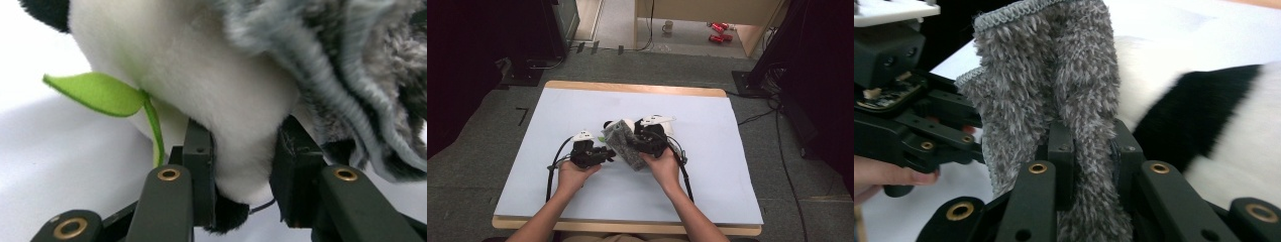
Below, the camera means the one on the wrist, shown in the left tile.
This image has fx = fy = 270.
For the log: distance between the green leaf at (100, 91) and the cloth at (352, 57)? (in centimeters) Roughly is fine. 8 cm
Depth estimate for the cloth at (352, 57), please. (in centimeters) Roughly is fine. 8 cm
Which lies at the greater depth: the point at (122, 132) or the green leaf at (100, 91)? The point at (122, 132)
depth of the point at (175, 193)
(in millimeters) 62 mm
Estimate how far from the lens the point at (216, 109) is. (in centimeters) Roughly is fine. 9 cm
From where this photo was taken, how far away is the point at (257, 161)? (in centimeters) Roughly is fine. 9 cm
